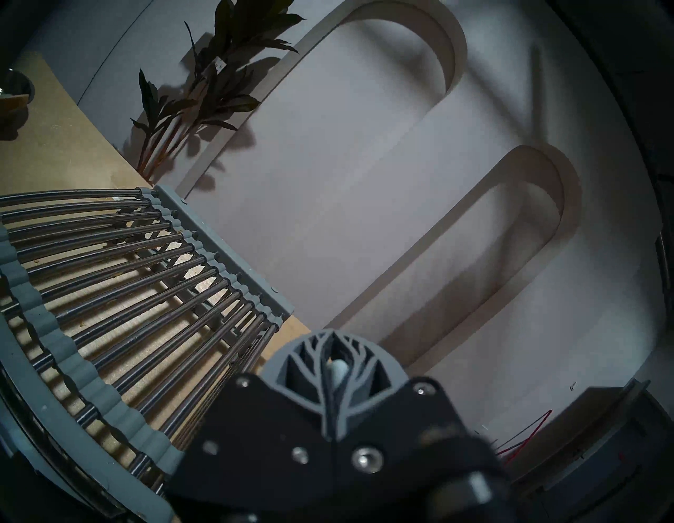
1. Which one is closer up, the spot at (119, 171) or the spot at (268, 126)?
The spot at (119, 171).
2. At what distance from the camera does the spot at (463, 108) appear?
133cm.
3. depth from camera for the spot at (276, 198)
168cm.
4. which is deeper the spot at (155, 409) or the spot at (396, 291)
The spot at (396, 291).
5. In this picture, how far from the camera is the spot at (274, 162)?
162cm.
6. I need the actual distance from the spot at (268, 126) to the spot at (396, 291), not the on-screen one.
141cm.
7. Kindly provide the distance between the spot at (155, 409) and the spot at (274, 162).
164cm.
